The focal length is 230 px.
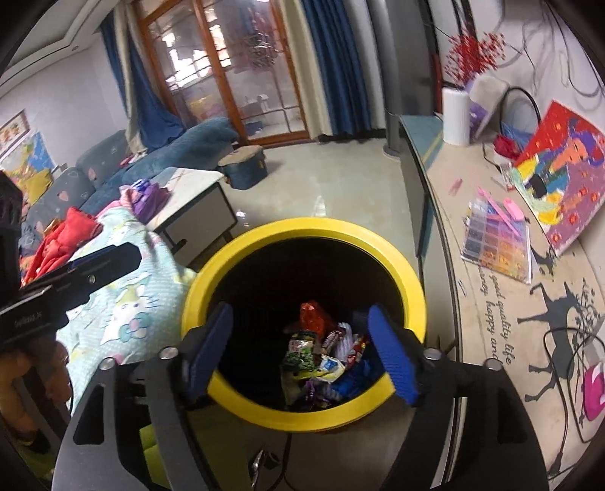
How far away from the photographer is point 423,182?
0.534 meters

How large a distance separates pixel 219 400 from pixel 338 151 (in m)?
1.866

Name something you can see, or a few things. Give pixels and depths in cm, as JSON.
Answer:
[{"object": "tabletop", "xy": [491, 302], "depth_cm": 24.9}, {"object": "yellow bin", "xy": [303, 230], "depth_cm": 32.8}, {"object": "wrappers", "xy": [321, 359], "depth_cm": 34.5}]

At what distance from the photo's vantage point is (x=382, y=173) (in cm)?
136.5

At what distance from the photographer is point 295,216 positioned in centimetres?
124.8

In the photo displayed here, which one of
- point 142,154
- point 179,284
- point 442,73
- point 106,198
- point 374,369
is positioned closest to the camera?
point 179,284

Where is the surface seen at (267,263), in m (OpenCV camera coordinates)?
(-0.049, 0.022, 0.343)

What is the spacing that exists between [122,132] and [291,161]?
2.523 metres

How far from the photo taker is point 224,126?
1.988 metres

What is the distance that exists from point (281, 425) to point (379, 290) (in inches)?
8.35

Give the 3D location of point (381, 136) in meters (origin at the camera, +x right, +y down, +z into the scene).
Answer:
(0.704, -0.977, 1.773)

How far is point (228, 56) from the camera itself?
1666 millimetres

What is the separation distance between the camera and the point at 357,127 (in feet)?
5.558

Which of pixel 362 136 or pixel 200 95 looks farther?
pixel 200 95

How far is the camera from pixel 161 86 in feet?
6.100

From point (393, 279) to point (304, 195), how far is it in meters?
1.175

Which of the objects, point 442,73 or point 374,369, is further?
point 442,73

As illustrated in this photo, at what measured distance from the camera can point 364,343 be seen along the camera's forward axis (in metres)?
0.371
